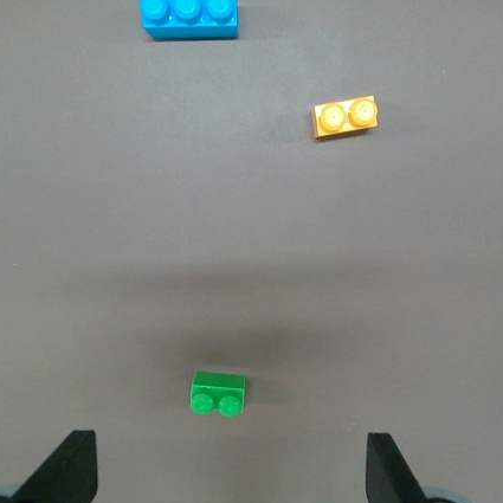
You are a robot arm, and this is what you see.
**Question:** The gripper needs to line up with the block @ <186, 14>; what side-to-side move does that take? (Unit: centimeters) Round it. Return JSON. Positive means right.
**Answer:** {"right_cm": -6}

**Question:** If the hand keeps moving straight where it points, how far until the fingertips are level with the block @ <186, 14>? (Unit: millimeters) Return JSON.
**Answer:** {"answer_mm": 306}

